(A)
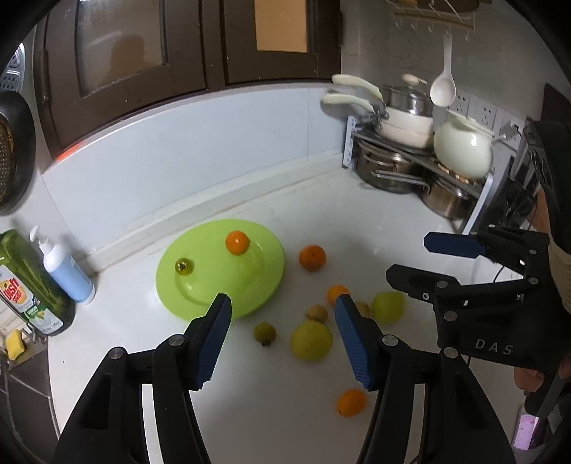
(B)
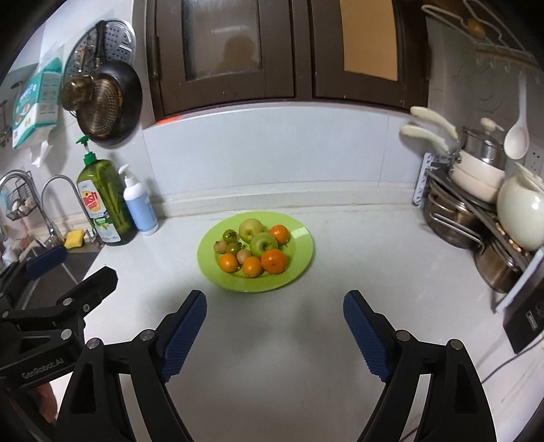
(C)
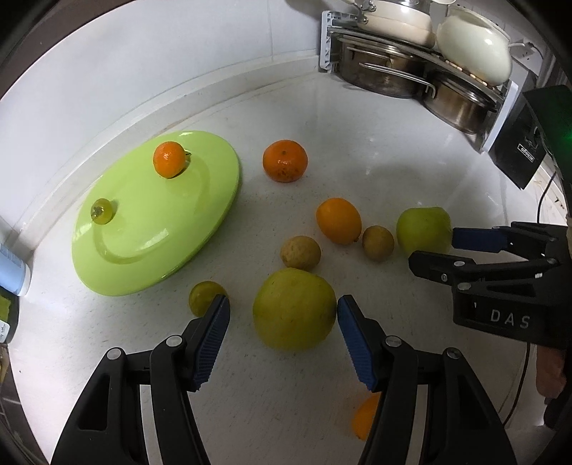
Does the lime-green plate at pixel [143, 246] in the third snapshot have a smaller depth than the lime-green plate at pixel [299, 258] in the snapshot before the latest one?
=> Yes
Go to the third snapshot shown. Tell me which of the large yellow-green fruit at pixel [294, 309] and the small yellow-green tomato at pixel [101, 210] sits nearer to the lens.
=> The large yellow-green fruit
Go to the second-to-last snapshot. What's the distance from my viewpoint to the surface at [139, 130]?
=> About 38.2 centimeters
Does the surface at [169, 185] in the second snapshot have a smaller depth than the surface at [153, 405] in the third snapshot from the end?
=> No
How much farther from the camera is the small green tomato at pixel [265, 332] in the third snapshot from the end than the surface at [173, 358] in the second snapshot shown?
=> 18.8 centimeters
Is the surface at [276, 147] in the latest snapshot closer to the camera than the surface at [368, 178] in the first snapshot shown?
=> Yes
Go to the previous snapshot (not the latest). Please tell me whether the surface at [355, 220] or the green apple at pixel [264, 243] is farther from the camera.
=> The surface at [355, 220]
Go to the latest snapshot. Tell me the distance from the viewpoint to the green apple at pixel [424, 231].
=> About 13.5 centimeters
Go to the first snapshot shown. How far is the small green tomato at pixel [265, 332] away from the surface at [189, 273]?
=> About 17.1 centimeters
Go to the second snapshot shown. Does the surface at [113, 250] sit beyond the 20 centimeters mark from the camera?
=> Yes
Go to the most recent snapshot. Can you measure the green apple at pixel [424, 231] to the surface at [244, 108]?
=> About 31.5 centimeters
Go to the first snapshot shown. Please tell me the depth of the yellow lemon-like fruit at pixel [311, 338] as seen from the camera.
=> About 22.9 centimeters
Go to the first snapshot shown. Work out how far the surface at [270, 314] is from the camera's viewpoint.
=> About 29.9 centimeters
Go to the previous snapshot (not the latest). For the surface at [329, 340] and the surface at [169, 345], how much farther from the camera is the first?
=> About 18.8 centimeters
